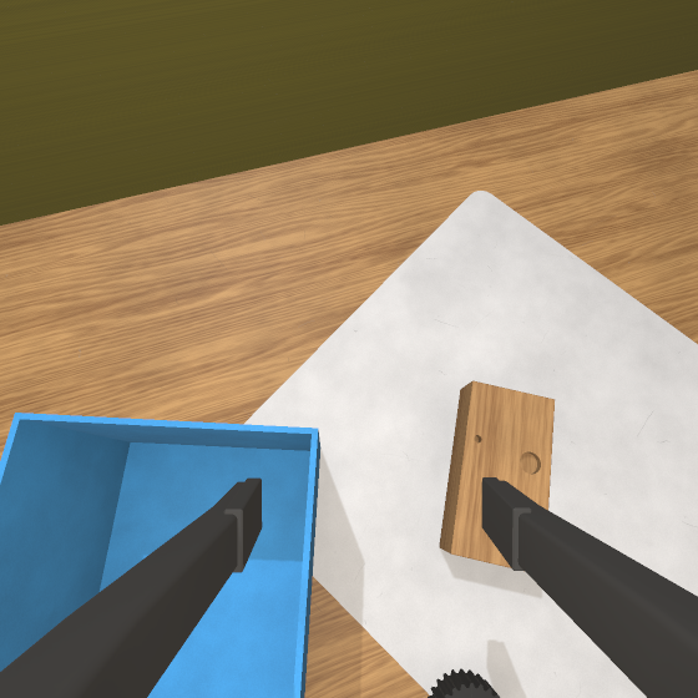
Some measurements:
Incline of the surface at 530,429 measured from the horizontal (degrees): 0
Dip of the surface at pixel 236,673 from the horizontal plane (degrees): 0
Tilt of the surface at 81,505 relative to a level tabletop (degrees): 90
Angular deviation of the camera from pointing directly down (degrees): 18
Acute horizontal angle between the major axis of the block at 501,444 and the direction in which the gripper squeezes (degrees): 77
